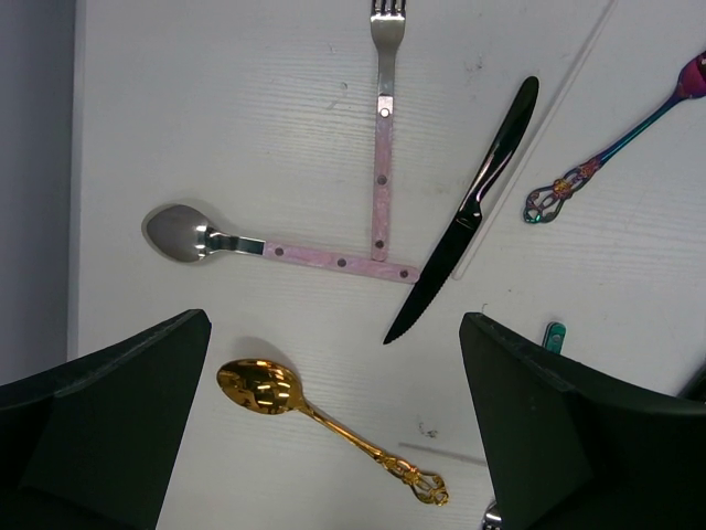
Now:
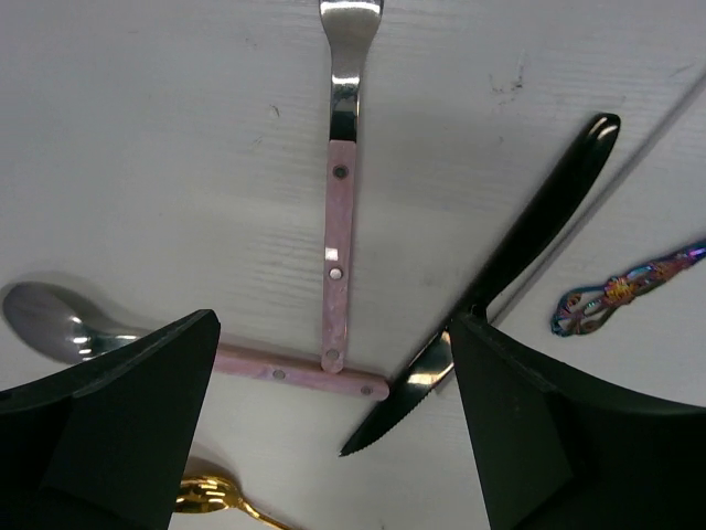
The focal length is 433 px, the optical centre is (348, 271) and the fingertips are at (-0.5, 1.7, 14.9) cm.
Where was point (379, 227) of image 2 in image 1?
[407, 156]
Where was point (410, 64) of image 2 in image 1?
[420, 59]
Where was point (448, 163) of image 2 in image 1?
[445, 114]
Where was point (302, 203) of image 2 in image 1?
[359, 141]
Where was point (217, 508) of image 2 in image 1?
[283, 409]
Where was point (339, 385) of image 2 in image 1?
[384, 270]
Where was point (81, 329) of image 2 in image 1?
[203, 237]
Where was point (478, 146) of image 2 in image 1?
[461, 102]
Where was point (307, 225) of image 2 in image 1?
[362, 155]
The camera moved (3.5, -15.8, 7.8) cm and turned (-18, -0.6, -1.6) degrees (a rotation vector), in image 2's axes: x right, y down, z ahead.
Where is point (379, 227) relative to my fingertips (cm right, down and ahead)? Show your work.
Match in image 1: (407, 156)
Lens distortion: small
With the camera's turn undone = (407, 156) rotated by (18, 0.6, 1.6) degrees = (427, -7)
Parallax in y = -7 - 227 = -234 px
Pixels from centre = -7 - 271 = -278 px
Depth = (focal length × move down - pixels from centre × move ahead) / parallax = (433 × (-15.8) - (-278) × 7.8) / (-234) = (-6841.4 - (-2168.4)) / (-234) = -4673 / (-234) = 20.0 cm
Right of the camera = (x - centre x) × depth / focal length = (379 - 348) × 20.0 / 433 = 1.4 cm
Down from the camera = (y - centre y) × depth / focal length = (227 - 271) × 20.0 / 433 = -2.0 cm
From the fingertips = (right, down, depth) - fingertips = (1.4, -2.0, 20.0) - (-0.5, 1.7, 14.9) = (1.9, -3.7, 5.1) cm
Between the fingers? no
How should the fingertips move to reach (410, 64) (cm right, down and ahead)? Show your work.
Match in image 1: (420, 59)
Lens distortion: small
With the camera's turn undone = (420, 59) rotated by (18, 0.6, 1.6) degrees = (453, -146)
Parallax in y = -146 - 64 = -210 px
Pixels from centre = -146 - 271 = -417 px
Depth = (focal length × move down - pixels from centre × move ahead) / parallax = (433 × (-15.8) - (-417) × 7.8) / (-210) = (-6841.4 - (-3252.6)) / (-210) = -3588.8 / (-210) = 17.1 cm
Right of the camera = (x - centre x) × depth / focal length = (410 - 348) × 17.1 / 433 = 2.4 cm
Down from the camera = (y - centre y) × depth / focal length = (64 - 271) × 17.1 / 433 = -8.2 cm
From the fingertips = (right, down, depth) - fingertips = (2.4, -8.2, 17.1) - (-0.5, 1.7, 14.9) = (2.9, -9.9, 2.2) cm
Between the fingers? no
